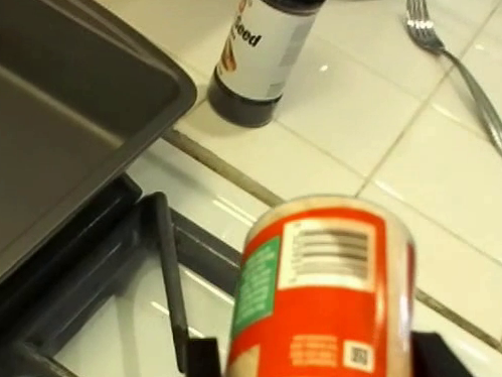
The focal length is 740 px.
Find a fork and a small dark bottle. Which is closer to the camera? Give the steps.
Fork: at (480, 103), depth ≈ 53.3 cm
Small dark bottle: at (269, 33), depth ≈ 40.5 cm
Depths: 40.5 < 53.3
Closer to the camera: small dark bottle
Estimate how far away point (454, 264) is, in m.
0.43
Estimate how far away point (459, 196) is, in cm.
47.4
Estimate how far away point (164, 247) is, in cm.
36.1
